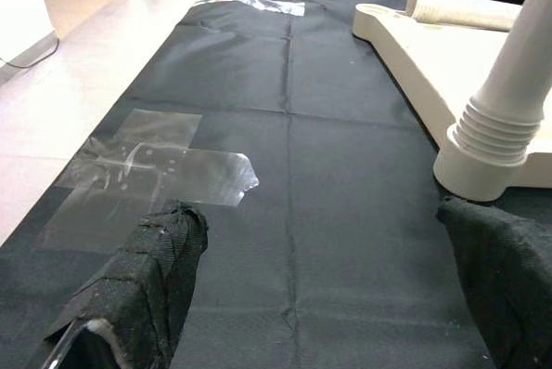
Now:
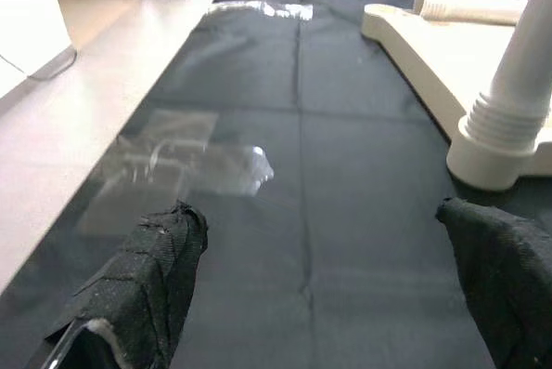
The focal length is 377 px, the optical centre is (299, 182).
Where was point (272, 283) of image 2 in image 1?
[253, 304]
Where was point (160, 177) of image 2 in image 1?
[134, 184]
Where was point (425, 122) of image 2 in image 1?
[416, 129]
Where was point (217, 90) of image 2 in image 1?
[201, 89]
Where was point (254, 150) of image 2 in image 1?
[238, 156]
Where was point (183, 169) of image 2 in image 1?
[160, 175]
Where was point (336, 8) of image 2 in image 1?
[327, 7]
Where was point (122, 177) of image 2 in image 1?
[93, 183]
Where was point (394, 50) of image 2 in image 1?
[386, 53]
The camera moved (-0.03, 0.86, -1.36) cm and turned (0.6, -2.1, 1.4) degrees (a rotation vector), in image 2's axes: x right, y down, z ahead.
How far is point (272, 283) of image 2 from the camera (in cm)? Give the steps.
Match in image 1: (253, 304)
Lens distortion: small
Corrected for the turn = (253, 304) rotated by (-0.6, 2.1, -1.4) degrees = (270, 309)
Disparity in y = 309 − 283 = 26 px
Pixels from centre = 309 − 182 = 127 px
Depth = (focal length × move down − pixels from centre × move ahead) ÷ disparity = (377 × 0.86 − 127 × (-1.36)) ÷ 26 = (324.22 − (-172.72)) ÷ 26 = 496.94 ÷ 26 = 19.1 cm
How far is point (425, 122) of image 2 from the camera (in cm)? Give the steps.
Match in image 1: (416, 129)
Lens distortion: small
Corrected for the turn = (416, 129) rotated by (-0.6, 2.1, -1.4) degrees = (430, 129)
Disparity in y = 129 − 122 = 7 px, too small to triangulate
Depth by eye ≈ 34.0 cm
